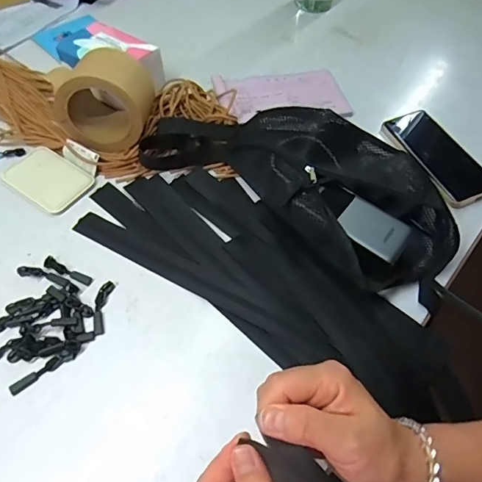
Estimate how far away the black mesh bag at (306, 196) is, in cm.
52.4
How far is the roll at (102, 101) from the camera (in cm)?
54.6
